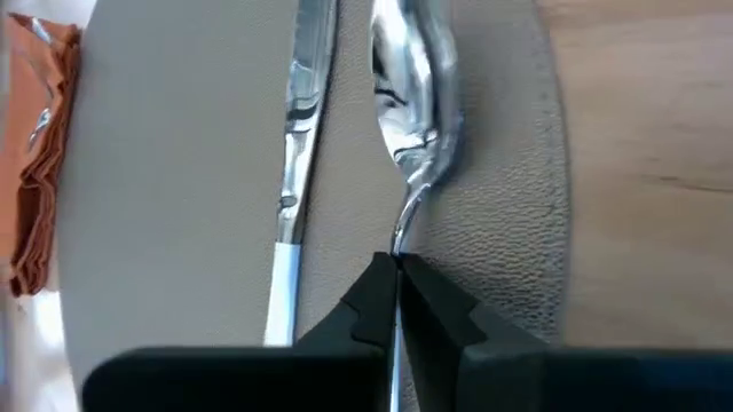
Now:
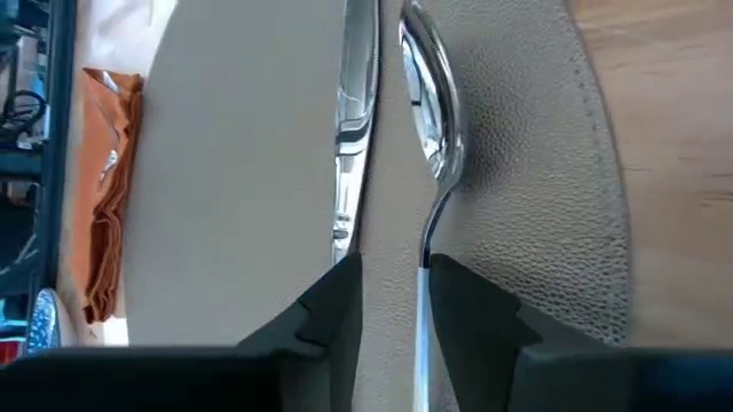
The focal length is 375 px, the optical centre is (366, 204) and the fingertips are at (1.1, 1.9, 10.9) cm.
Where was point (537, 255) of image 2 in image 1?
[488, 254]
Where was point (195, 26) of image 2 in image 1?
out of view
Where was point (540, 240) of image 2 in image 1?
[492, 239]
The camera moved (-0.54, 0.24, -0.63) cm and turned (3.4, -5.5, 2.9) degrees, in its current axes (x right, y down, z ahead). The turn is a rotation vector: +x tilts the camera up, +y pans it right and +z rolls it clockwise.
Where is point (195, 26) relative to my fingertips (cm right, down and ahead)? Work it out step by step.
Same point in image 1: out of view, so can't triangulate
Depth: about 25.4 cm
Right of the camera: about -11.7 cm
Down from the camera: about -12.2 cm
From the fingertips = (right, down, depth) - fingertips = (-11.7, -12.2, 25.4) - (1.1, 1.9, 10.9) = (-12.8, -14.1, 14.5) cm
Would the fingertips close on that exact spot? no
